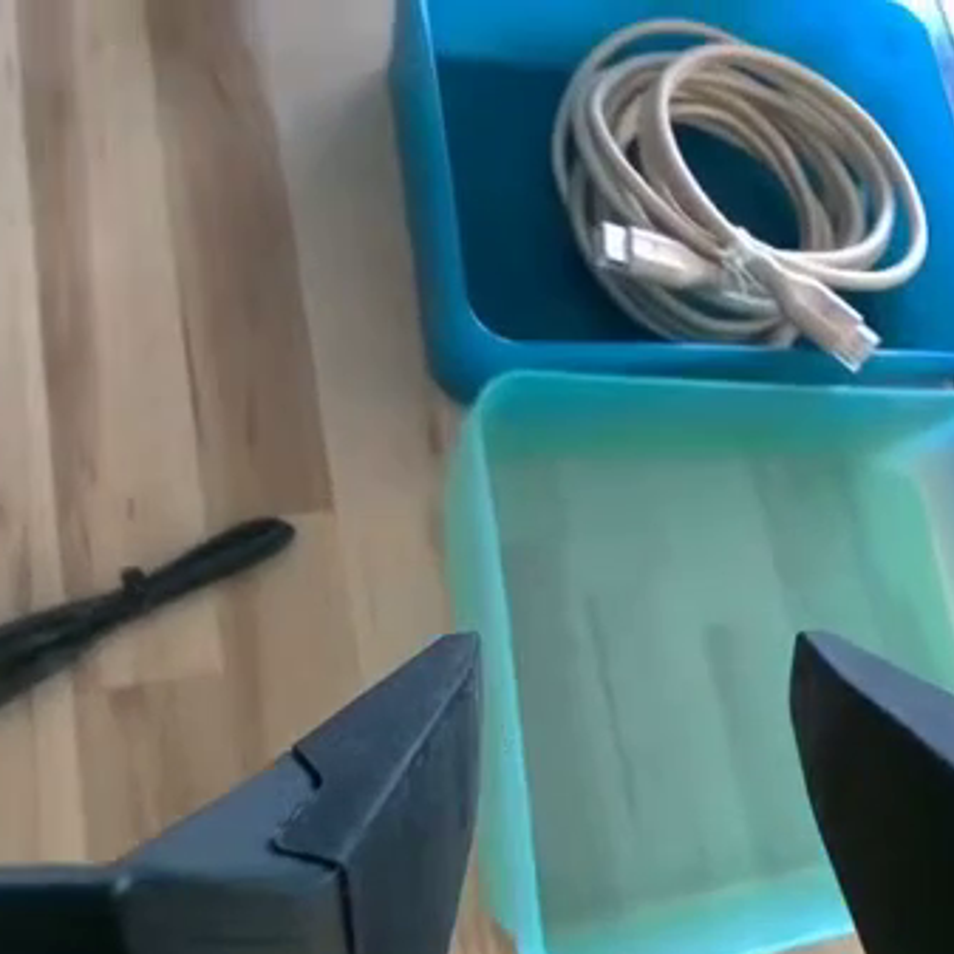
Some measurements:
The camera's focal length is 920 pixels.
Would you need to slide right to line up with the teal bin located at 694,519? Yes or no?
yes

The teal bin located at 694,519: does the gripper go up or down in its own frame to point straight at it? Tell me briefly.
The gripper should go down.

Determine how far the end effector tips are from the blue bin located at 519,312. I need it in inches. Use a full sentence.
Measured at the fingertips, my distance to the blue bin located at 519,312 is 11.4 in.

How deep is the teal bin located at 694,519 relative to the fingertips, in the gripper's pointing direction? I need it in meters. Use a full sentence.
The forward distance from the fingertips along the tool axis to the teal bin located at 694,519 is 0.257 m.

